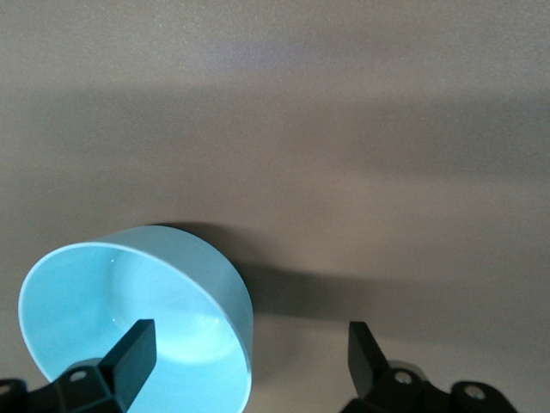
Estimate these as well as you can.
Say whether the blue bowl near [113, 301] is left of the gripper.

yes

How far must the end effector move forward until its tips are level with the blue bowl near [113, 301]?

about 4.1 cm

